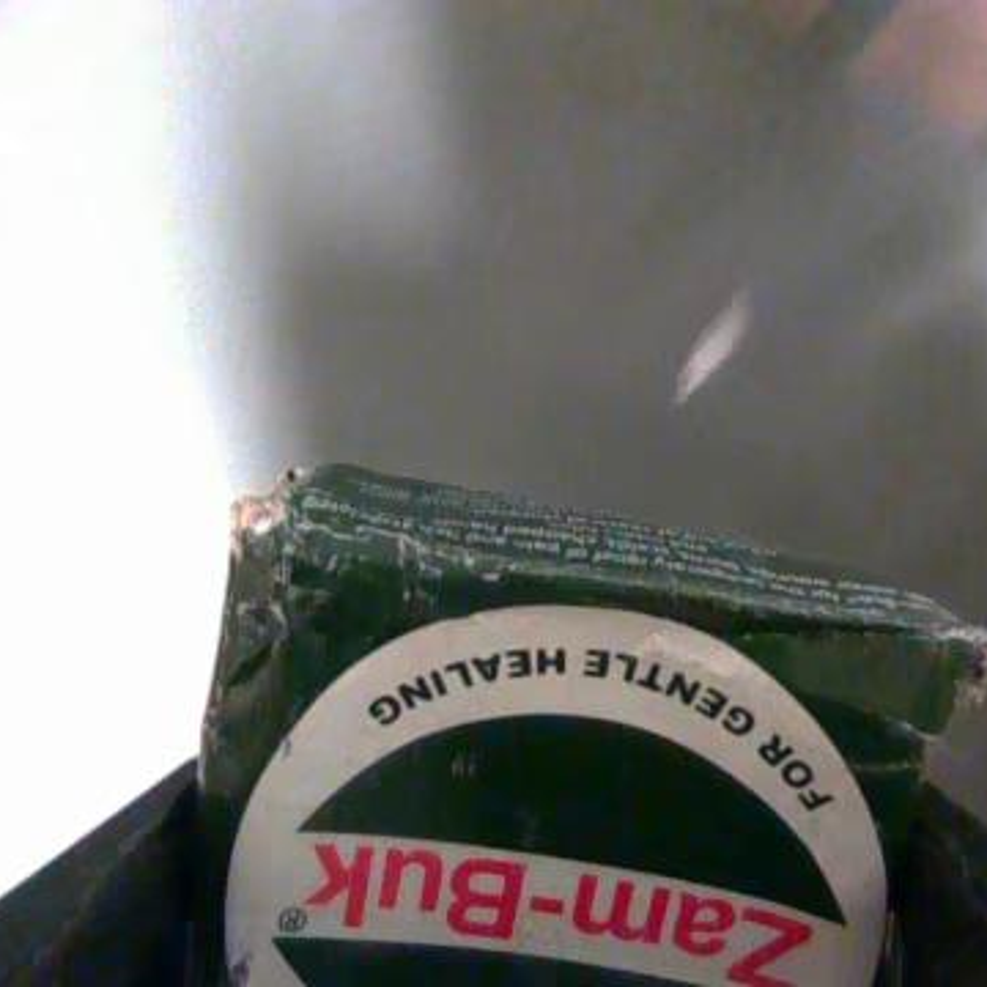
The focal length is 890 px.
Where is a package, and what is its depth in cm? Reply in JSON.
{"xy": [571, 725], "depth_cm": 6.8}
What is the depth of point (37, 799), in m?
0.149
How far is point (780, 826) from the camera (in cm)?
7.0
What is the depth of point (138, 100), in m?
0.143
